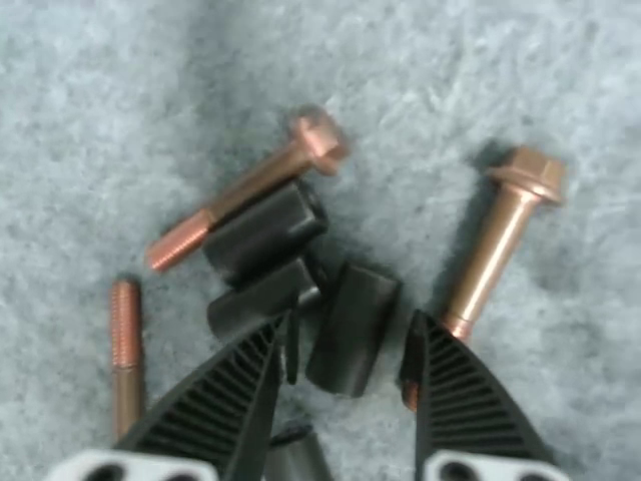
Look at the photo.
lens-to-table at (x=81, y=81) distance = 15.0 cm.
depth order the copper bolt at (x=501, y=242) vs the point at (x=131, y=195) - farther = The point at (x=131, y=195).
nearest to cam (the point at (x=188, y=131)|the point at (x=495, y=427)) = The point at (x=495, y=427).
